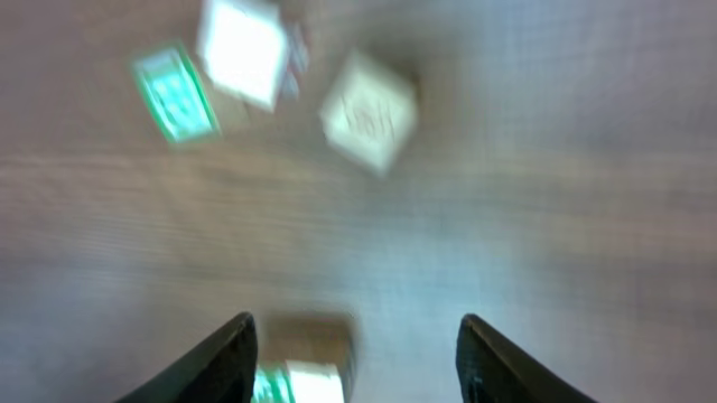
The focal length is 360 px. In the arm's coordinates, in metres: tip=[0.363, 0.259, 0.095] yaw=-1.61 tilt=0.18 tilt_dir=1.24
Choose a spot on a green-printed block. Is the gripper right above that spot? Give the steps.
Green-printed block: at (165, 73)
Going straight down, the gripper lands at: (390, 196)
Offset right in the picture: about -0.097 m
Offset up in the picture: about 0.060 m
Picture right, in the arm's axes = (cos(yaw), sin(yaw)) = (cos(-1.61), sin(-1.61)) = (-0.039, -0.999)
Picture up, in the arm's axes = (-sin(yaw), cos(yaw)) = (0.999, -0.039)
Move = offset right * picture right + offset up * picture up = -0.097 * (-0.039, -0.999) + 0.060 * (0.999, -0.039) = (0.064, 0.095) m
Goal = tip + move = (0.363, 0.259) + (0.064, 0.095) = (0.427, 0.354) m
Length of the move = sqrt(0.064^2 + 0.095^2) = 0.115 m
Lined up (within 0.02 m)? 0.115 >= 0.02, so no
